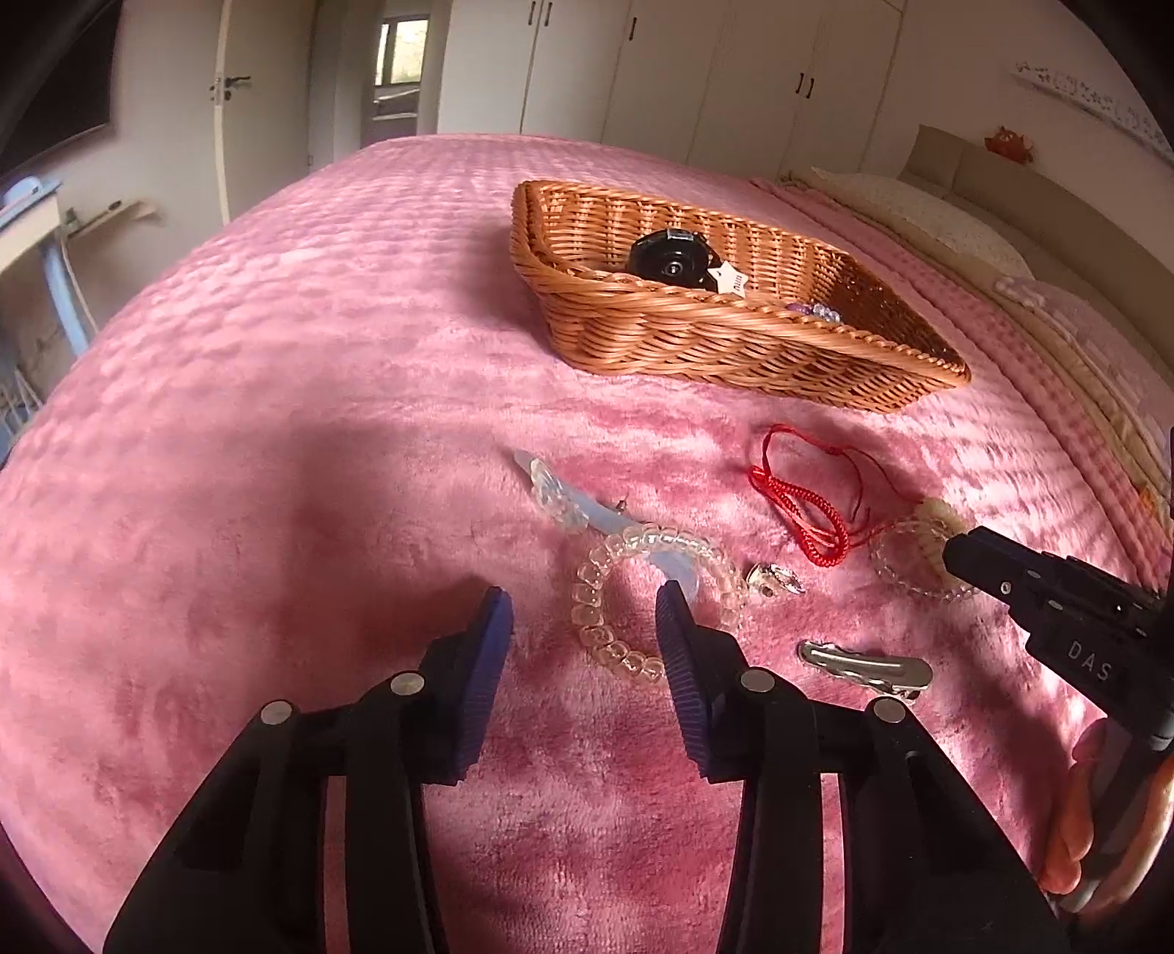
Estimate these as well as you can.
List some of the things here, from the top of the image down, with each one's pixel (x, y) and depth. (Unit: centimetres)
- white star tag: [728, 279]; 20.9 cm
- brown wicker basket: [830, 332]; 17.2 cm
- translucent blue hair clip: [569, 506]; 15.1 cm
- red braided cord necklace: [825, 547]; 16.4 cm
- silver hair clip: [770, 580]; 15.0 cm
- clear beaded bracelet: [613, 654]; 12.1 cm
- silver hair clip: [903, 678]; 11.9 cm

